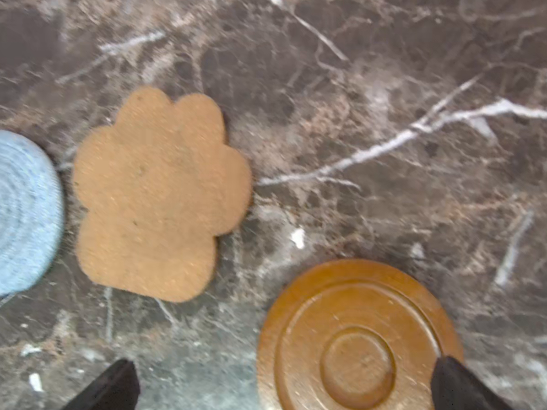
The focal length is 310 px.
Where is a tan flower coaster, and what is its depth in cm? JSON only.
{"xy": [161, 179], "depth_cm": 19.1}
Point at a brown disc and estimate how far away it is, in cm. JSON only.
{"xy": [356, 333], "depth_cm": 17.0}
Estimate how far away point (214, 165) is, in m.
0.19
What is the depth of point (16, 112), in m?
0.21
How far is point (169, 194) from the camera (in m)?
0.19
